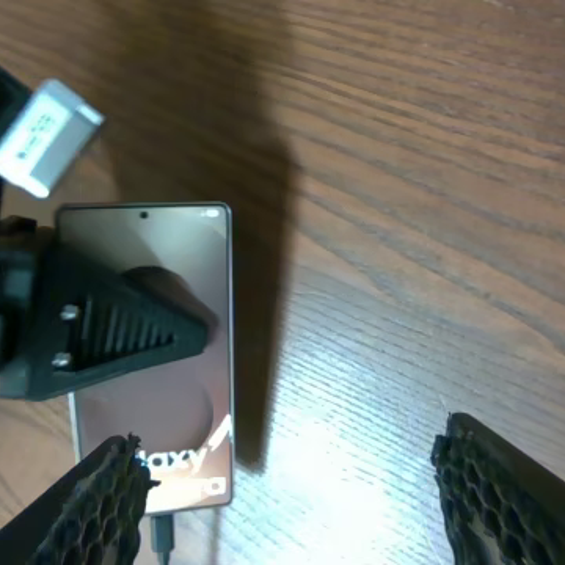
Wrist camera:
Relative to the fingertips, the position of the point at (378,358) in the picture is higher.
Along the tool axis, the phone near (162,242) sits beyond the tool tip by 14.1 centimetres.
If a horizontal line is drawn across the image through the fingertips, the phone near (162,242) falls above it.
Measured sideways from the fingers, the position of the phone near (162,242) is 4.9 centimetres to the left.
